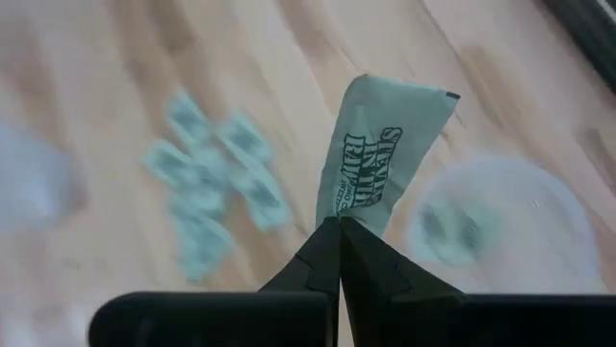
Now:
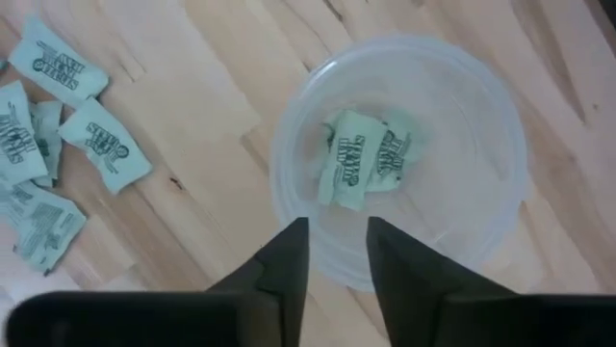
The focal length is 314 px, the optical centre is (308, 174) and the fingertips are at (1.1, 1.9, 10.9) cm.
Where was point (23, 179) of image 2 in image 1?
[201, 209]
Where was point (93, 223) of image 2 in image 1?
[238, 252]
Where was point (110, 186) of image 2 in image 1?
[259, 227]
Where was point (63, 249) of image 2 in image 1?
[210, 267]
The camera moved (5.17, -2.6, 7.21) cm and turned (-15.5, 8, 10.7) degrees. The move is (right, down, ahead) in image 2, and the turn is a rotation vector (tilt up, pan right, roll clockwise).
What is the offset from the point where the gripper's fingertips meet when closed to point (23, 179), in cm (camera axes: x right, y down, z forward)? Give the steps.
Match in image 1: (201, 209)
Lens distortion: small
With the camera's turn undone = (201, 209) rotated by (15.5, -8, -10.7) degrees = (151, 148)
Disparity in x = 151 - 23 = 128 px
Pixels from centre = 151 - 308 = -157 px
Depth = (focal length * move right - pixels from centre * move ahead) / disparity = (314 * 5.17 - (-157) * 7.21) / 128 = (1623.38 - (-1131.97)) / 128 = 2755.35 / 128 = 21.5 cm
Right of the camera: about -19.7 cm
Down from the camera: about 0.3 cm
From the fingertips = (right, down, depth) - fingertips = (-19.7, 0.3, 21.5) - (1.1, 1.9, 10.9) = (-20.8, -1.6, 10.6) cm
Between the fingers? no
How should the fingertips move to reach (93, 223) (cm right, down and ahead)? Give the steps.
Match in image 1: (238, 252)
Lens distortion: small
With the camera's turn undone = (238, 252) rotated by (15.5, -8, -10.7) degrees = (202, 183)
Disparity in x = 202 - 93 = 109 px
Pixels from centre = 202 - 308 = -106 px
Depth = (focal length * move right - pixels from centre * move ahead) / disparity = (314 * 5.17 - (-106) * 7.21) / 109 = (1623.38 - (-764.26)) / 109 = 2387.64 / 109 = 21.9 cm
Right of the camera: about -15.2 cm
Down from the camera: about 3.4 cm
From the fingertips = (right, down, depth) - fingertips = (-15.2, 3.4, 21.9) - (1.1, 1.9, 10.9) = (-16.3, 1.5, 11.0) cm
Between the fingers? no
